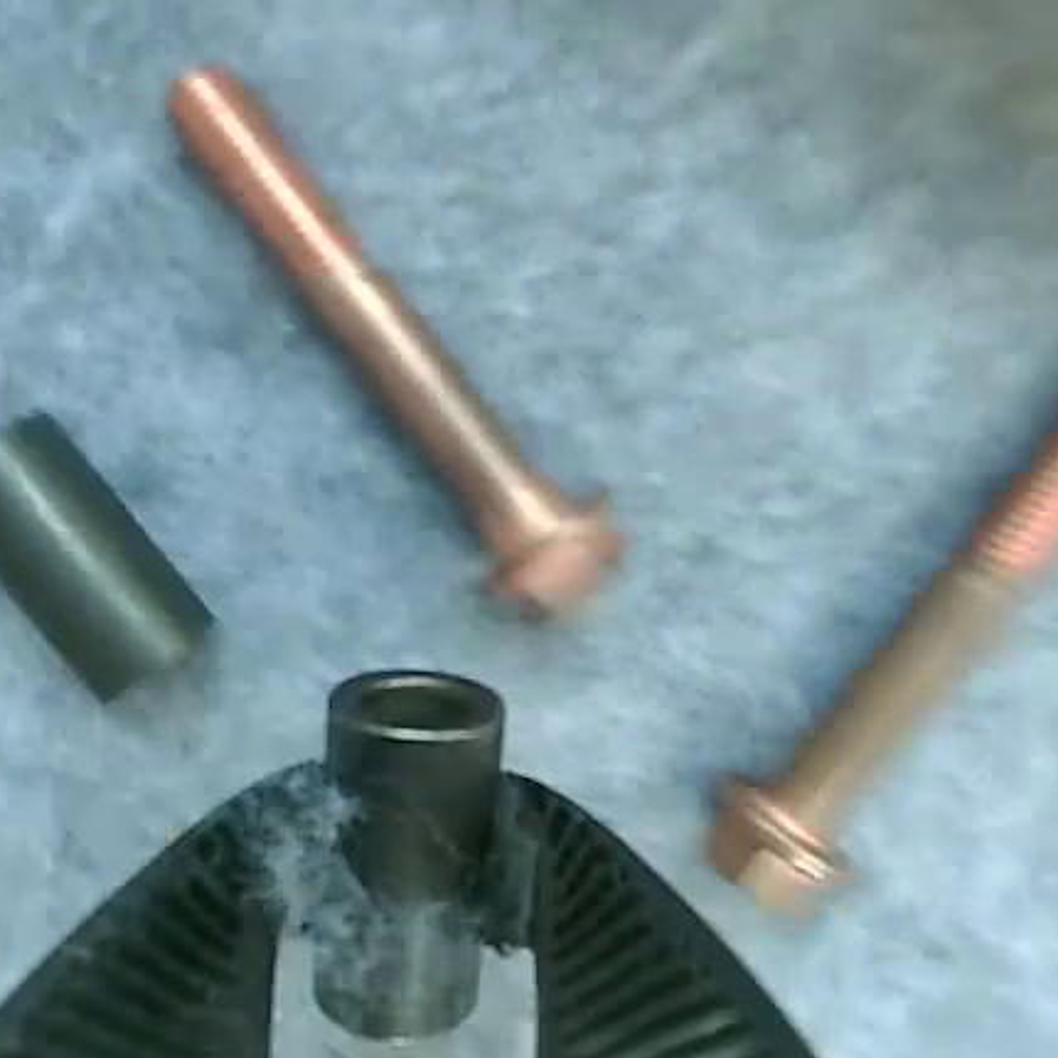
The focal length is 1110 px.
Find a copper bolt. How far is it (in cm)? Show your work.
Location: (552, 542)
Opposite edges: (218, 70), (584, 595)
Size in the image = √((584 - 218)² + (595 - 70)²) = 640 px
Real size ≈ 7.3 cm
Depth = focal length × real size / size in the image = 1110 × 7.3 / 640 = 12.7 cm
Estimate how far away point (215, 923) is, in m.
0.100
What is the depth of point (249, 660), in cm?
14.7
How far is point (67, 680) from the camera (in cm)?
15.0
